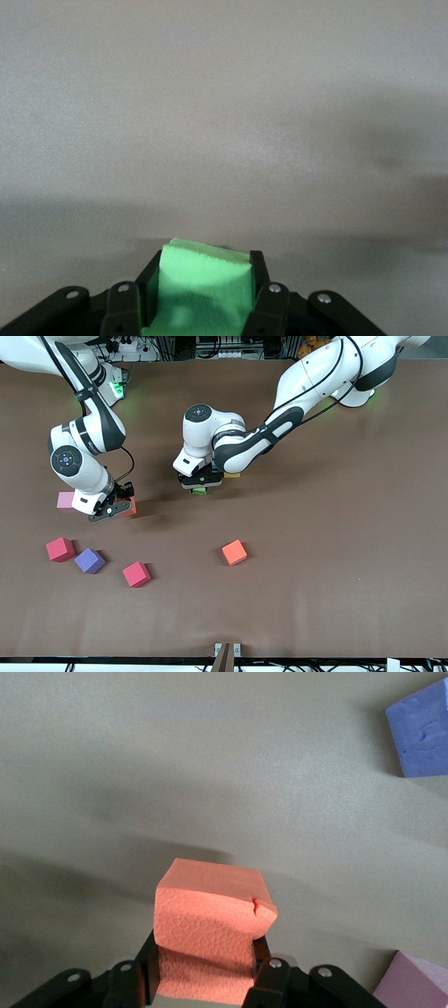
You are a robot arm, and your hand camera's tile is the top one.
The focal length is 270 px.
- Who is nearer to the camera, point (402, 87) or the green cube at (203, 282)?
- the green cube at (203, 282)
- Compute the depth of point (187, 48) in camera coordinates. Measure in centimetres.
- 19.4 cm
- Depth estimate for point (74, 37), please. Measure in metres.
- 0.185 m
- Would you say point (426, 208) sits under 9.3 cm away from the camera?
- no
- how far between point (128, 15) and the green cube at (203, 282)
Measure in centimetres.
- 18.4 cm
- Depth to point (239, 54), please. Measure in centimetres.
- 19.9 cm
